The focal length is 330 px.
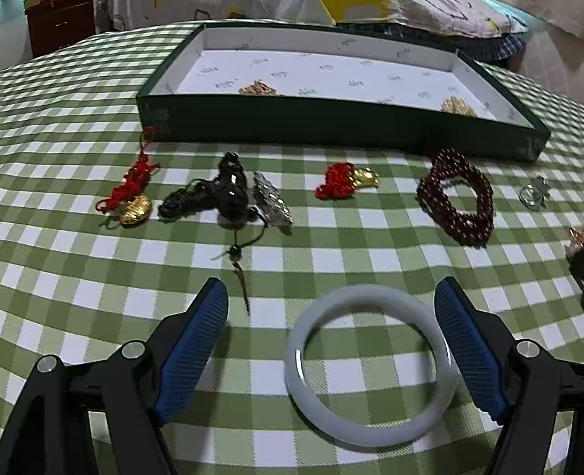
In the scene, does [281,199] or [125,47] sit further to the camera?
[125,47]

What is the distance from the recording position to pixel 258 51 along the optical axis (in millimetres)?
344

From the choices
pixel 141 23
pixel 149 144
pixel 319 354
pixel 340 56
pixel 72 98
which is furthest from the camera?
pixel 141 23

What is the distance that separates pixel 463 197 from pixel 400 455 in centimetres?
16.5

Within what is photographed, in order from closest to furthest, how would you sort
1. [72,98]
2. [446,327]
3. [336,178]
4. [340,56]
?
[446,327] < [336,178] < [72,98] < [340,56]

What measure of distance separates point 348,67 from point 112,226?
0.29 m

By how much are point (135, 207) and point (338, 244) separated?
111 millimetres

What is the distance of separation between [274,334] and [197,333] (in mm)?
47

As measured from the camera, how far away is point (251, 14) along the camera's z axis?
1.948 ft

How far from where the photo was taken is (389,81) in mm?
312

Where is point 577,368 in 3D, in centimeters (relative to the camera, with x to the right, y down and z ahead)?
(7.5, 4.0, 6.0)

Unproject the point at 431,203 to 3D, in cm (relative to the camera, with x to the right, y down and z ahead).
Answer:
(8.2, -1.9, 18.1)

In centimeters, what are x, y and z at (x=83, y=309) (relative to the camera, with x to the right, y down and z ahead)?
(-9.8, 3.6, 12.9)

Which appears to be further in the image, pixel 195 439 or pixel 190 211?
pixel 190 211

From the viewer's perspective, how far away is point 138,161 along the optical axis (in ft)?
0.59

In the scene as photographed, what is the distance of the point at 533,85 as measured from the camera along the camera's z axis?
42.2 cm

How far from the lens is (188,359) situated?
0.09 meters

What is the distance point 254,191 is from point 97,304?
104mm

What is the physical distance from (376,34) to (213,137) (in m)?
0.27

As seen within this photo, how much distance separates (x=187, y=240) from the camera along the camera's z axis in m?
0.16

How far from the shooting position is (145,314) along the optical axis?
13.3 centimetres

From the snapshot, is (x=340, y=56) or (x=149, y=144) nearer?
(x=149, y=144)

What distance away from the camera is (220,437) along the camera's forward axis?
103mm
